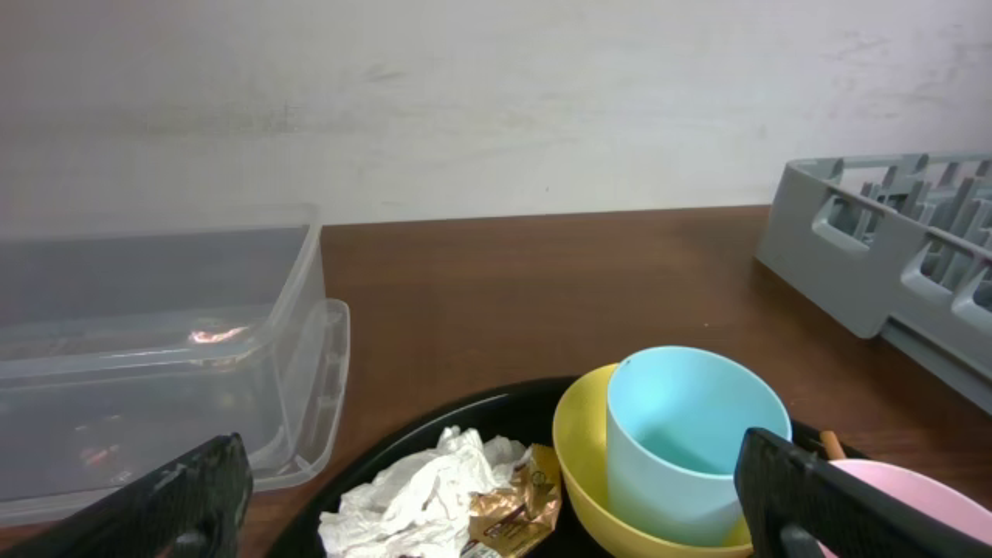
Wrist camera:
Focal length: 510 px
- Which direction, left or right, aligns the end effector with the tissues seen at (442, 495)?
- left
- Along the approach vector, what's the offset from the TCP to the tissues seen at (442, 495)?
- 101mm
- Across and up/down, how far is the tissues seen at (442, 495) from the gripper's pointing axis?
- 26mm to the left, 127mm down
